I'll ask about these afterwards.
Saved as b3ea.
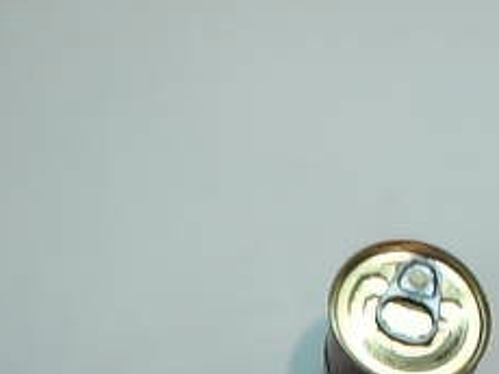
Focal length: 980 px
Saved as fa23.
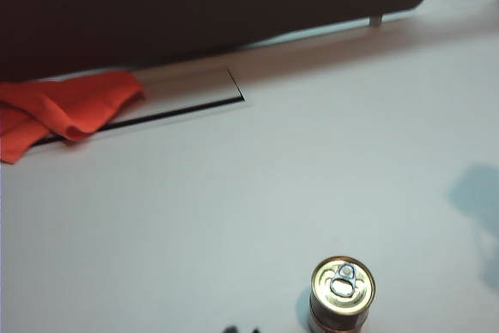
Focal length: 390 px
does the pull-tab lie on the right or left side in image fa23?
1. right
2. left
1
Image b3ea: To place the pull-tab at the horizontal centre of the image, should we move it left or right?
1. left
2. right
1
